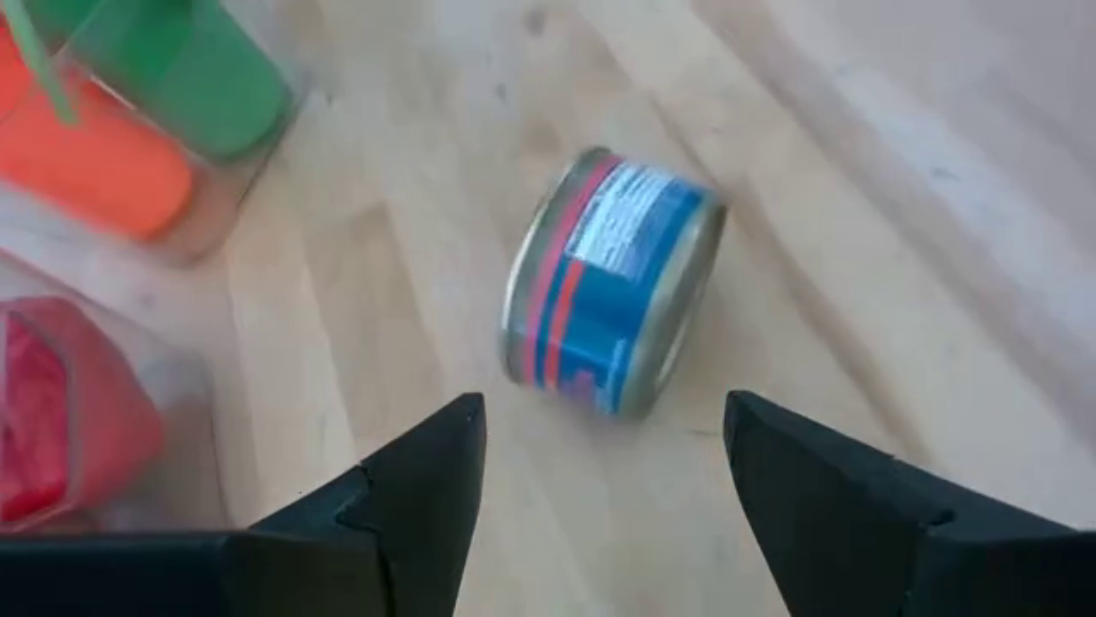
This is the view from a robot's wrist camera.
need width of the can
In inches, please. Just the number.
2
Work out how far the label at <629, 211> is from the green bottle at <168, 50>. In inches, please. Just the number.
10
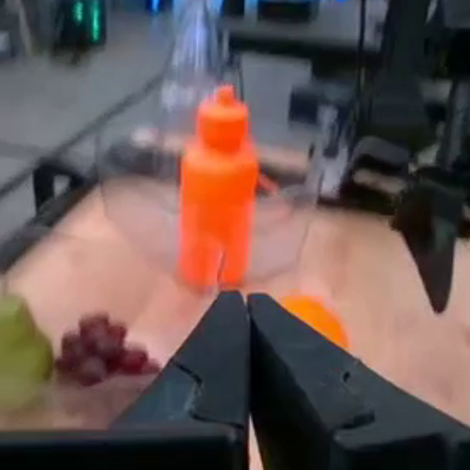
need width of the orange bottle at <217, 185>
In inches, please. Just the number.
3
